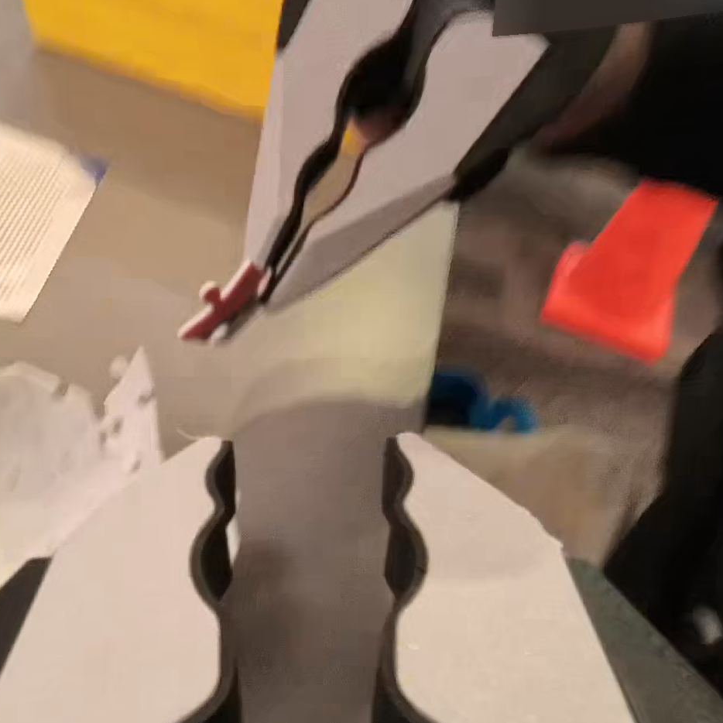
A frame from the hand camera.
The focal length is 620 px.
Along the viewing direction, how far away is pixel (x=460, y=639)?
0.074 m
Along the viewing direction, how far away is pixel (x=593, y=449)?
0.361 m
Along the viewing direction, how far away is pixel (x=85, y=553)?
0.086 m
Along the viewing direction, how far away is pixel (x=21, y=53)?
0.488 m
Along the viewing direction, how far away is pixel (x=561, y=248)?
1.849 m
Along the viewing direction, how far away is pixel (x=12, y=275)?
0.322 m
